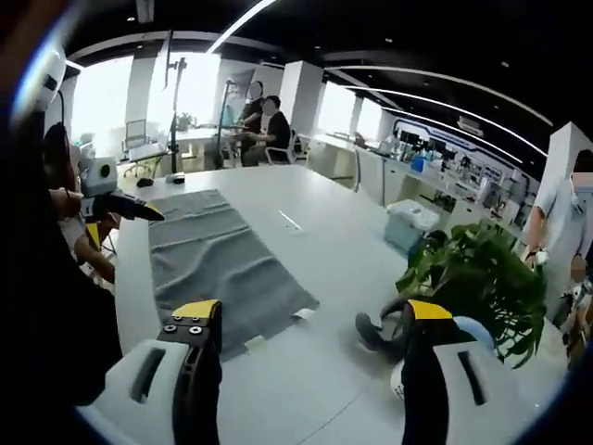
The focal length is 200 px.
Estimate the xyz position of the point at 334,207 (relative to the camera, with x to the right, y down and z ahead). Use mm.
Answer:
(120, -41, 900)

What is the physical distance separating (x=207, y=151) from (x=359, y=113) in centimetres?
489.1

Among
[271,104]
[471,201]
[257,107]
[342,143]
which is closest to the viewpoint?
[471,201]

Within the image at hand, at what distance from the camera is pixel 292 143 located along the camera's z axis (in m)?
2.575

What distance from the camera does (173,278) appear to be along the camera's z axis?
371mm

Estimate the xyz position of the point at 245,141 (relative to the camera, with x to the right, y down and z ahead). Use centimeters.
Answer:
(-93.7, -111.2, 266.9)

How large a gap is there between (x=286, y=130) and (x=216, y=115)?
279.4cm

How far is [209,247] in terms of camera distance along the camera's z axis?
49.5 centimetres

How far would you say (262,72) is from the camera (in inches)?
157.21

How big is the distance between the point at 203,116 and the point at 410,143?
5.698m

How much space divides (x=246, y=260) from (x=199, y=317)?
0.440m

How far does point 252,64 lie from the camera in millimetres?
3818

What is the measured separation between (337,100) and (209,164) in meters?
4.291

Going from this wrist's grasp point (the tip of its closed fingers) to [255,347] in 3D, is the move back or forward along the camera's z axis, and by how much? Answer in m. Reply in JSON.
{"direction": "forward", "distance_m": 0.166}

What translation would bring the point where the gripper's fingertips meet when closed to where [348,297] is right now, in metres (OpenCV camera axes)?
(0.089, 0.145, 0.322)

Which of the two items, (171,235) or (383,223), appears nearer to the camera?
(171,235)

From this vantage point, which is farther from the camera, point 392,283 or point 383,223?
point 383,223

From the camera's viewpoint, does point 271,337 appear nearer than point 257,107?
Yes

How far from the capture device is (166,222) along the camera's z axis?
1.759ft

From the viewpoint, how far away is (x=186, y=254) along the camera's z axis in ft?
1.470

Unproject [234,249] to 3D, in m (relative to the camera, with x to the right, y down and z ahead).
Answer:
(-0.204, 0.094, 0.516)

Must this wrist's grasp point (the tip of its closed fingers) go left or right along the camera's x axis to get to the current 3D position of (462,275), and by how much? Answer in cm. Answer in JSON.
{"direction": "right", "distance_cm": 22.1}

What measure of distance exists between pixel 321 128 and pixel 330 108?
716 mm

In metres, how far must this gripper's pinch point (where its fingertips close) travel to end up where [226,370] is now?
0.280

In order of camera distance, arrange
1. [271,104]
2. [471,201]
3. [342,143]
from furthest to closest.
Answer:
[342,143], [271,104], [471,201]

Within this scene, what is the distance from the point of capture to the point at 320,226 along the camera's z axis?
0.725 m

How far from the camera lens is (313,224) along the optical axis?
726 millimetres
